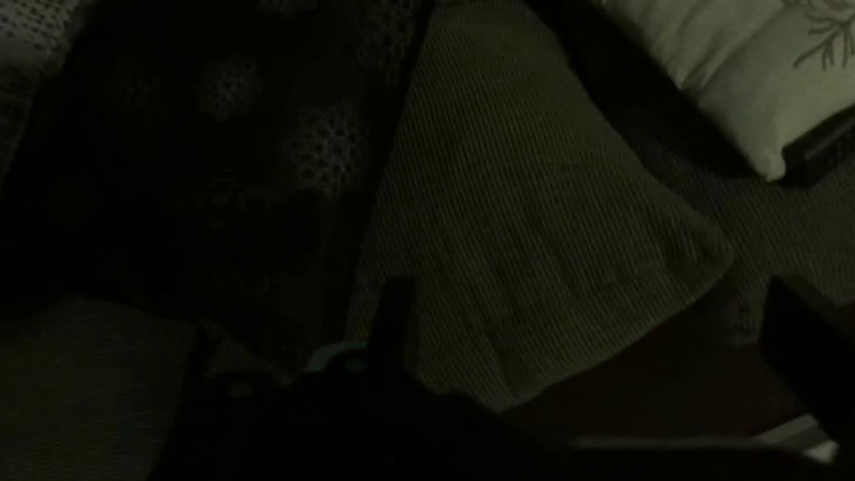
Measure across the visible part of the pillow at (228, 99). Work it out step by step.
Real span ≈ 29.0 cm
Edges: (70, 56), (390, 143)
Apparent span = sqrt((390 - 70)^2 + (143 - 56)^2) = 332 px
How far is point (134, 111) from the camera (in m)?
0.510
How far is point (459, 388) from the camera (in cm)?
60.6
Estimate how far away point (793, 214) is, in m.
0.594
